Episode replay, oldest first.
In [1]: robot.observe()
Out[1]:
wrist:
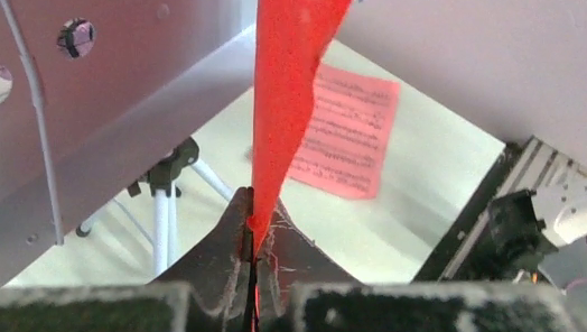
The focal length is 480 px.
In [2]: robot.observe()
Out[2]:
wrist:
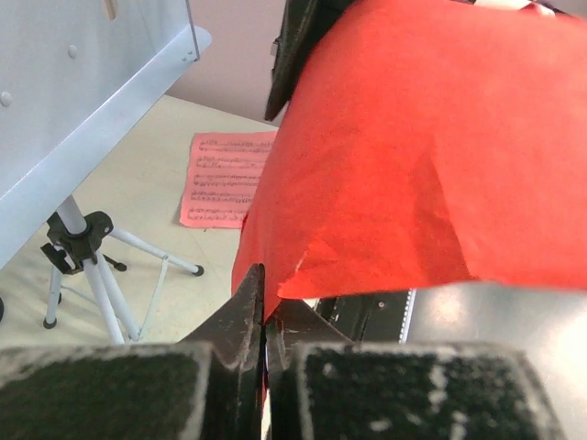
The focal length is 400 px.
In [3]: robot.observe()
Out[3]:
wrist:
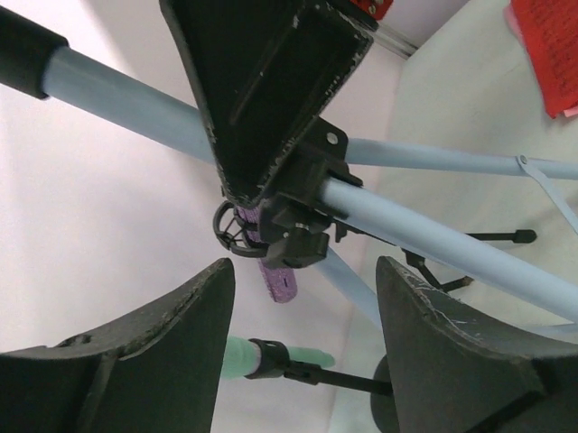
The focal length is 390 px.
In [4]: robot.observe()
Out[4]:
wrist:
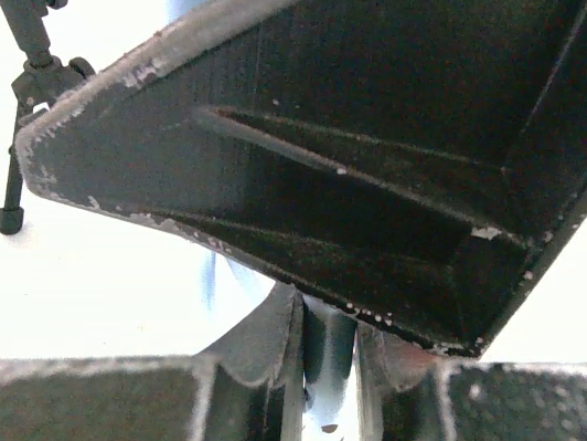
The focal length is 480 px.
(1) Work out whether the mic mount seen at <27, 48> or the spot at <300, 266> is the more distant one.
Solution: mic mount seen at <27, 48>
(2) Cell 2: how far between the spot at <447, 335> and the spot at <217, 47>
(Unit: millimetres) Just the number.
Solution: 796
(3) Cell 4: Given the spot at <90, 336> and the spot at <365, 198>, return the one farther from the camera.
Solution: spot at <90, 336>
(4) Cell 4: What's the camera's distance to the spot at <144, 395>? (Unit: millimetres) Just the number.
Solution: 34
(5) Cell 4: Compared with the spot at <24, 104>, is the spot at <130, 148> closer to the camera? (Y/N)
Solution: Y
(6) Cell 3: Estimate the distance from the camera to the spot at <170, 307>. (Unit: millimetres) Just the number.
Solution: 95
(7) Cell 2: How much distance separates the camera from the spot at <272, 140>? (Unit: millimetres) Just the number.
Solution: 956
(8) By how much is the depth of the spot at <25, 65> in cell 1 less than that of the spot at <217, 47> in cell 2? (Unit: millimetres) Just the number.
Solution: 745
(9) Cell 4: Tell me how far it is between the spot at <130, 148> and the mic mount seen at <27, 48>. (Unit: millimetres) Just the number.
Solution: 300
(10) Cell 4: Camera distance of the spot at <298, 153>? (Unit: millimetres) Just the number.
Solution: 63
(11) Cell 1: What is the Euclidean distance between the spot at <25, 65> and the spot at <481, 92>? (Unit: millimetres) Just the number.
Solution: 895
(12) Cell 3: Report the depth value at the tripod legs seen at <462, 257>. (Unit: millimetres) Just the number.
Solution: 145
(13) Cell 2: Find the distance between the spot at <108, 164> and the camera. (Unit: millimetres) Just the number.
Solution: 858
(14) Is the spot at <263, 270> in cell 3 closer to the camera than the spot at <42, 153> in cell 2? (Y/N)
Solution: N
